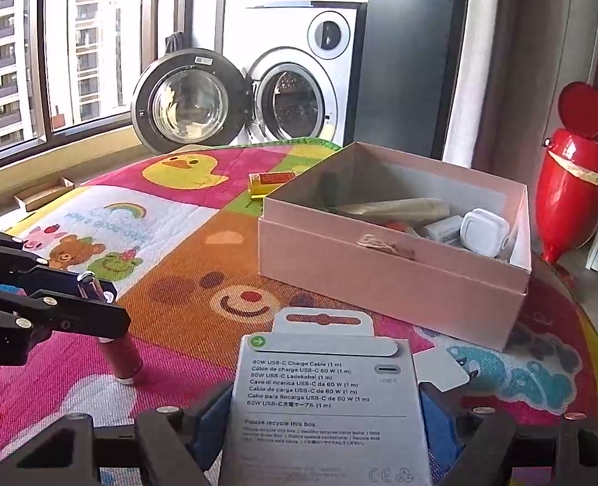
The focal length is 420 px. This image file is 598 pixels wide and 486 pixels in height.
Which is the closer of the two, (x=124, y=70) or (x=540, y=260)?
(x=540, y=260)

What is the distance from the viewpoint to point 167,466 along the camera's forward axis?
0.217 feet

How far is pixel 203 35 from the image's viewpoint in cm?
193.0

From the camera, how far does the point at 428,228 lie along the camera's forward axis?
0.39 metres

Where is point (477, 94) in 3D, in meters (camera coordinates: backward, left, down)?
(-1.138, -0.535, -0.468)

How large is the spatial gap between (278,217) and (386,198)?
0.20m

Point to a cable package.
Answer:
(327,417)

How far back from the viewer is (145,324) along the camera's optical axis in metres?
0.28

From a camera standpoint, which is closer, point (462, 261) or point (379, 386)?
point (379, 386)

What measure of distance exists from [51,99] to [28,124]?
0.18 m

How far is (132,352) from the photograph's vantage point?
227 mm

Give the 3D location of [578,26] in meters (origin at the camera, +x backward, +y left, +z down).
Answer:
(-1.039, -0.918, -0.773)

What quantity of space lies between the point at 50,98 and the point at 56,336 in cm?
214.4

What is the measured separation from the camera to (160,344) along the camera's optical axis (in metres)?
0.27

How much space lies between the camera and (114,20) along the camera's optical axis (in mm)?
2002

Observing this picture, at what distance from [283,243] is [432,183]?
0.21 metres

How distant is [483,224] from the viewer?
37.2 cm

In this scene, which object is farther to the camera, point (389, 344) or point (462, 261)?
point (462, 261)
